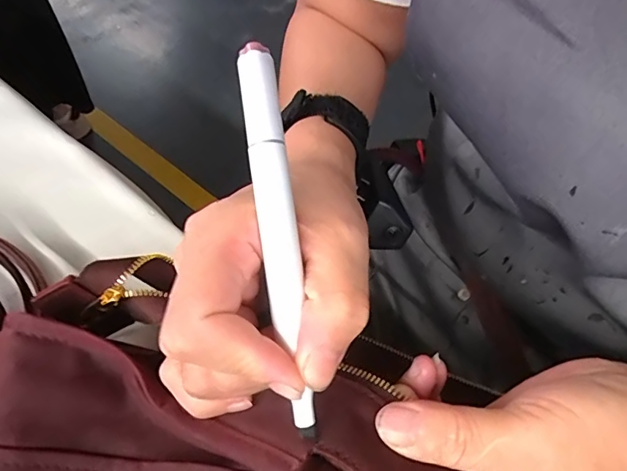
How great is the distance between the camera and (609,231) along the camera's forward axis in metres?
0.17

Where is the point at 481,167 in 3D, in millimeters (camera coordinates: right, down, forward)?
(96, -39, 262)

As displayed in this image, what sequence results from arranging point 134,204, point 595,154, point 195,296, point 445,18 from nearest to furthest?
point 195,296 < point 595,154 < point 445,18 < point 134,204

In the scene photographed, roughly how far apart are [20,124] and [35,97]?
0.97 metres

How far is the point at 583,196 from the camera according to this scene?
0.558 ft

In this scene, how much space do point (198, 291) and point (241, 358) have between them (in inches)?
0.93

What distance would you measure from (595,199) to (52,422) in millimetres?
217

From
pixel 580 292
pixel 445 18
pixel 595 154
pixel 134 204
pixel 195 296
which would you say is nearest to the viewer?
pixel 195 296

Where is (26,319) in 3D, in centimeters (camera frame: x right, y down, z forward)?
(-10.8, 3.1, 17.9)

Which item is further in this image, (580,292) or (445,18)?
(580,292)

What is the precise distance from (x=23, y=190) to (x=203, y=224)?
7.05 inches

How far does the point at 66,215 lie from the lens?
0.27 m

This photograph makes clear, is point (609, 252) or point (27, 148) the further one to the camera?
point (27, 148)

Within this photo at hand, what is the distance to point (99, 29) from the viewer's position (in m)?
1.59

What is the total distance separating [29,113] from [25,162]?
5.0cm

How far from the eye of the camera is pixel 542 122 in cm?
17.1

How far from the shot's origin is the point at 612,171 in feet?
0.53

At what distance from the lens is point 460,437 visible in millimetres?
157

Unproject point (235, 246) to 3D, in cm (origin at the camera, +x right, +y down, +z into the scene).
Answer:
(-2.5, 0.4, 15.4)

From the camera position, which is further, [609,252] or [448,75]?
[448,75]

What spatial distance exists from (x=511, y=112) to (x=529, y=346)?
0.18m

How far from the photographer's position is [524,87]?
173mm

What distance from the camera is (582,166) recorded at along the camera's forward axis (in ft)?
0.55
